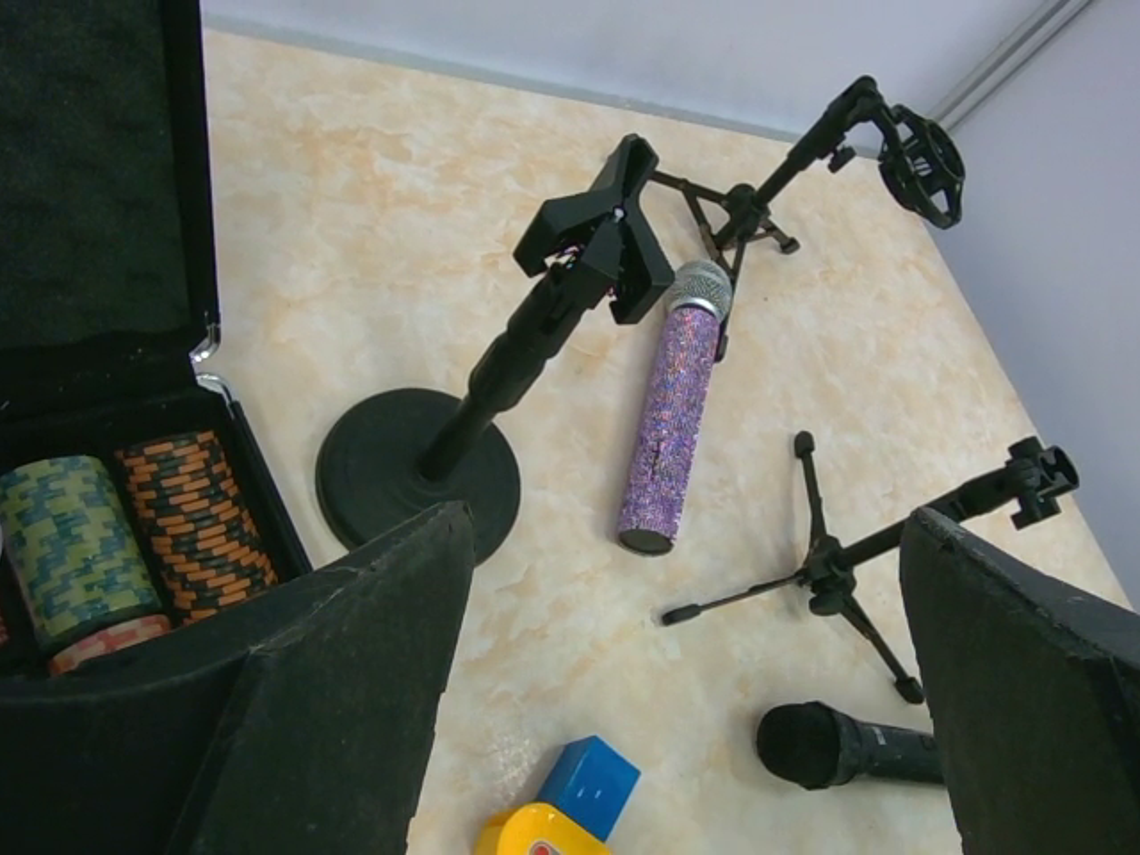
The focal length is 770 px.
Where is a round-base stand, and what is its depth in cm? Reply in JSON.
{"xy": [374, 490], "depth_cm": 39.4}
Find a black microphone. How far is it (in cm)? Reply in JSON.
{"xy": [820, 747], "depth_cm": 43.9}
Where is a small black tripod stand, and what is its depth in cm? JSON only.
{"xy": [1035, 480], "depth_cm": 40.8}
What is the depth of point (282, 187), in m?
0.465
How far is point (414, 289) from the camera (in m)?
0.484
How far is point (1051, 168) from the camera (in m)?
0.875
